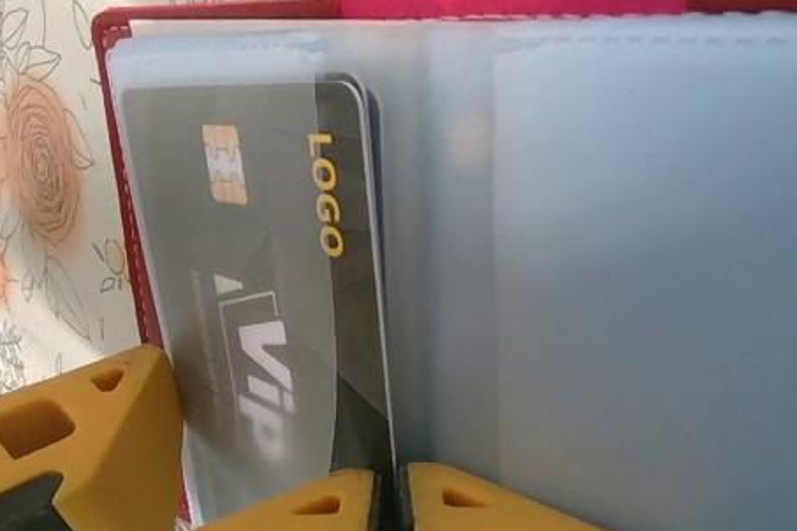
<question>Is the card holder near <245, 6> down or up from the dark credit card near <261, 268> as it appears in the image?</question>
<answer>Up.</answer>
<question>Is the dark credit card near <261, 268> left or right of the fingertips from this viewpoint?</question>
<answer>Left.</answer>
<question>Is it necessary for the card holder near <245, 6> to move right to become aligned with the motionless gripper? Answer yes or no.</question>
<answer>Yes.</answer>
